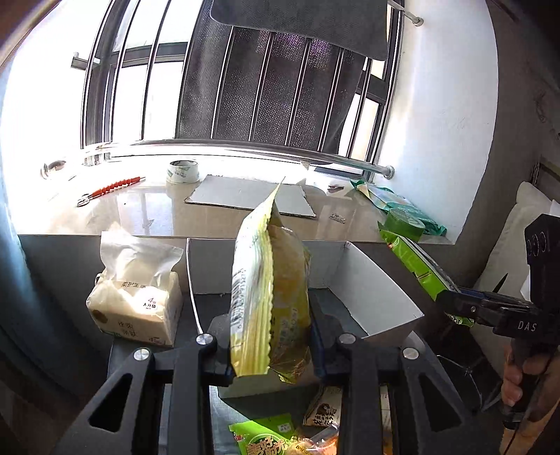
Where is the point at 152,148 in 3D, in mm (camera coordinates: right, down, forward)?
(-421, -319, 596)

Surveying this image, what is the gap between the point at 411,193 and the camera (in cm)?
71.7

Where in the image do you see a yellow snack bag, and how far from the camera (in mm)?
(270,298), 80 mm

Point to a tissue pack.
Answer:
[137,301]

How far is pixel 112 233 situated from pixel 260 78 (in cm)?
62.3

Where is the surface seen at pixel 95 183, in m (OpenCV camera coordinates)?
(-0.510, -0.166, 0.432)

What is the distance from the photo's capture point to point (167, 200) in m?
0.411

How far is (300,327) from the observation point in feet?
0.300

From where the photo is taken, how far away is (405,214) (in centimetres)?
46.5

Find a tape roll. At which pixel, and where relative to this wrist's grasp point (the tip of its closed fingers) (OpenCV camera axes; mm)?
(182, 172), offset (-239, -215, 363)

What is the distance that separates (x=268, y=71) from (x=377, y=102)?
50.6 cm

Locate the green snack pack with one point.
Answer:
[417,266]

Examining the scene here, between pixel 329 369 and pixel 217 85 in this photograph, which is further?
pixel 217 85

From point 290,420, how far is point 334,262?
29.0 centimetres

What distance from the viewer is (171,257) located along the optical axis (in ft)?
0.923

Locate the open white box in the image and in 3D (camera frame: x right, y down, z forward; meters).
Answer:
(371,291), at (0.165, 0.084, 0.340)

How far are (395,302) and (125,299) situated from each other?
1.284 feet

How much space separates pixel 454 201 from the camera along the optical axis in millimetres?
522

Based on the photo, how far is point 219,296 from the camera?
0.368 m

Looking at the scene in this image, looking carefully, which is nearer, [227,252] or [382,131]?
[227,252]

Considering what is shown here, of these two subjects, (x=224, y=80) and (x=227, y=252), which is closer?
(x=227, y=252)

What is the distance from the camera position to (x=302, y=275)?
0.319 feet

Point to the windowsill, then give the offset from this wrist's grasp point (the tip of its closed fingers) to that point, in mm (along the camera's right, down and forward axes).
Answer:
[158, 214], offset (-218, -87, 224)
